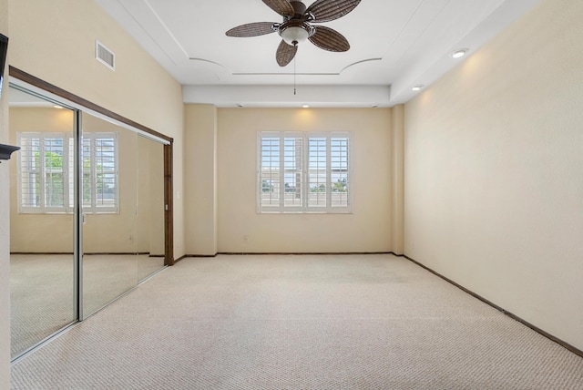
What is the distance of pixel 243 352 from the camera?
2.28 meters

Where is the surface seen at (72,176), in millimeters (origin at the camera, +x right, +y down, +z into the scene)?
(-2072, -177, 2715)

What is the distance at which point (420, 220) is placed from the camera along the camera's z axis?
496 centimetres

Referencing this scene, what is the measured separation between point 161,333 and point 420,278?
3.49 metres

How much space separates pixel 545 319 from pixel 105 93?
4.77 metres

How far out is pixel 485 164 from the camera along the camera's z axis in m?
3.32

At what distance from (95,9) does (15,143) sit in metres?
1.62

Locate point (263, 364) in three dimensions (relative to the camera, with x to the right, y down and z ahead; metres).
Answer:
(-0.20, 1.25, 2.11)

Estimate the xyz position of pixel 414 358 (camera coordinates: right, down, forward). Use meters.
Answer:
(0.94, 1.24, 2.18)

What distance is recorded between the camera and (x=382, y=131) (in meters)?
5.74

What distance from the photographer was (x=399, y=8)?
9.96 ft

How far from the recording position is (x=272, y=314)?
9.70 feet

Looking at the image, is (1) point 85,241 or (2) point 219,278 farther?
(2) point 219,278

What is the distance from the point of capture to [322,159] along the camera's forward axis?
5.76m

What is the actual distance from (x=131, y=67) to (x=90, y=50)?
29.2 inches

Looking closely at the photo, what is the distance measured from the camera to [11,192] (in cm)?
212

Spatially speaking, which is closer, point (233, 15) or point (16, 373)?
point (16, 373)

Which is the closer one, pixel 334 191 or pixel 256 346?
pixel 256 346

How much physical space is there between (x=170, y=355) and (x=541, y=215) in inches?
132

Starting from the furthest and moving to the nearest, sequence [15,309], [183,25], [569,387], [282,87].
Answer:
[282,87]
[183,25]
[15,309]
[569,387]

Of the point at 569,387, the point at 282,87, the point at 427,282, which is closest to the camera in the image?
the point at 569,387

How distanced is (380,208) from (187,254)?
388 cm

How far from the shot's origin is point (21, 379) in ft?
6.39
